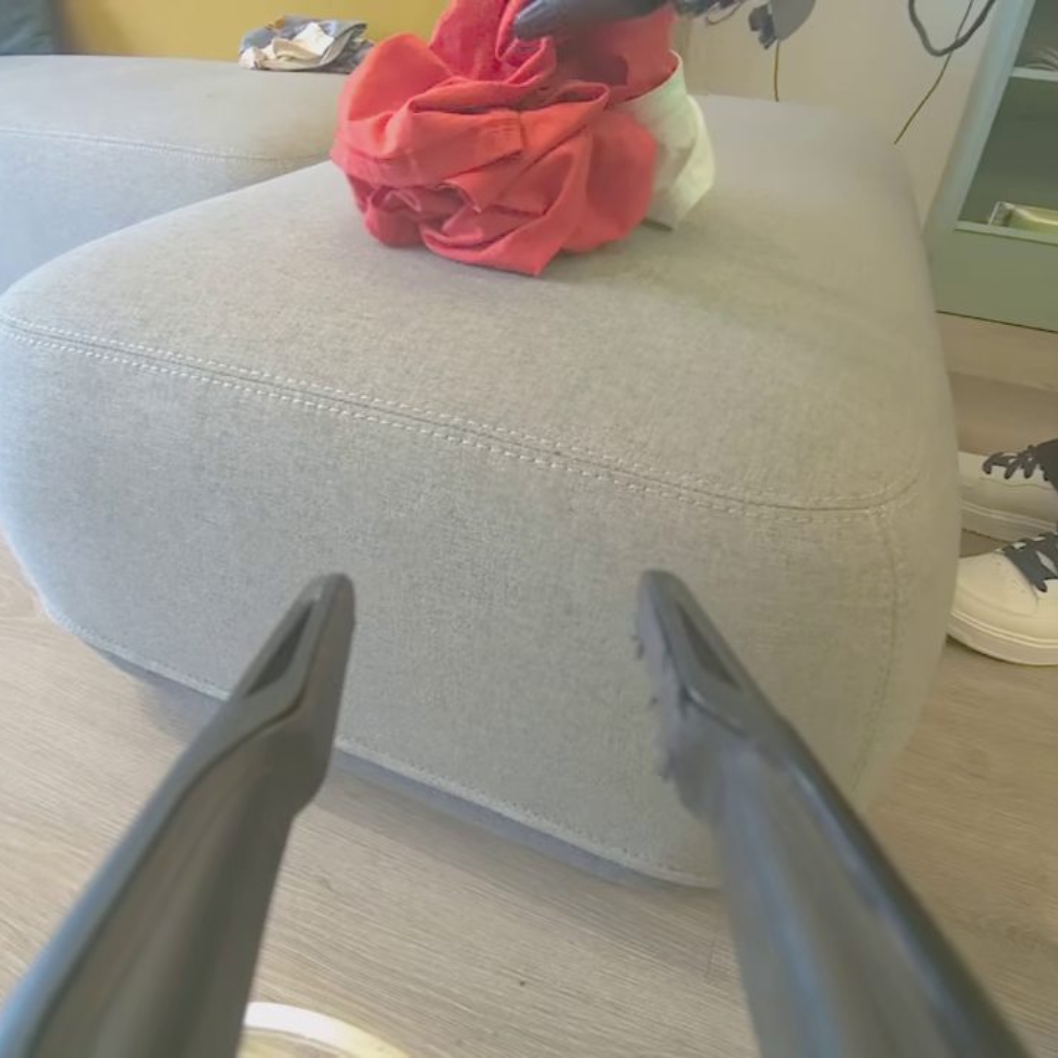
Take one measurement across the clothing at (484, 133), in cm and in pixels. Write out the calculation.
True size ≈ 20.0 cm
Edges: (339, 123), (705, 150)
Size in the image = √((705 − 339)² + (150 − 123)²) = 367 px
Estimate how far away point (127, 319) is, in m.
0.374
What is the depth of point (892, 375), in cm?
33.8
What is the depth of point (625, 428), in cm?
29.7
